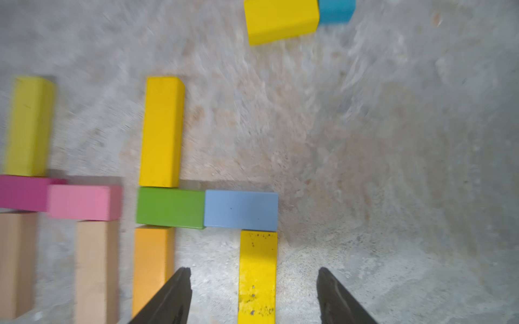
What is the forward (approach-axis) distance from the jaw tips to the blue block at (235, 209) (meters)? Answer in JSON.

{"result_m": 0.059}

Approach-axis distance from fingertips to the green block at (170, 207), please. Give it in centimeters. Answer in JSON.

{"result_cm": 6.4}

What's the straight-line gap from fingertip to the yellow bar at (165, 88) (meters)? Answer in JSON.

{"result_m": 0.158}

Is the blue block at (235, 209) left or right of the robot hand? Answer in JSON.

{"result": "left"}

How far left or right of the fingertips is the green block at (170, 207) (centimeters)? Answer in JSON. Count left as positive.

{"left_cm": 7.1}

